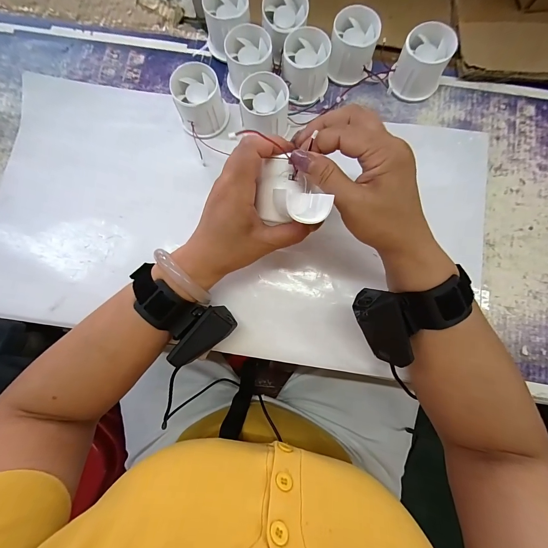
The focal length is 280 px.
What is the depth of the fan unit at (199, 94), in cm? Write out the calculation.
Opposite edges: (186, 62), (211, 137)
Physical span ≈ 8.9 cm
Span in pixels = sqrt((211 - 186)^2 + (137 - 62)^2) = 79 px
Distance = focal length * physical span / span in pixels = 280 * 8.9 / 79 = 31.5 cm
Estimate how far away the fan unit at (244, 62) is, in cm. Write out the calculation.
Opposite edges: (231, 28), (238, 98)
Physical span ≈ 8.0 cm
Span in pixels = sqrt((238 - 231)^2 + (98 - 28)^2) = 70 px
Distance = focal length * physical span / span in pixels = 280 * 8.0 / 70 = 32.0 cm
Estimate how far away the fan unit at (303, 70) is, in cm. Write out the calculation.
Opposite edges: (308, 26), (302, 105)
Physical span ≈ 9.1 cm
Span in pixels = sqrt((308 - 302)^2 + (105 - 26)^2) = 79 px
Distance = focal length * physical span / span in pixels = 280 * 9.1 / 79 = 32.3 cm
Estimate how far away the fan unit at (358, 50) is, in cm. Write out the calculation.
Opposite edges: (362, 5), (345, 86)
Physical span ≈ 9.7 cm
Span in pixels = sqrt((362 - 345)^2 + (86 - 5)^2) = 83 px
Distance = focal length * physical span / span in pixels = 280 * 9.7 / 83 = 32.7 cm
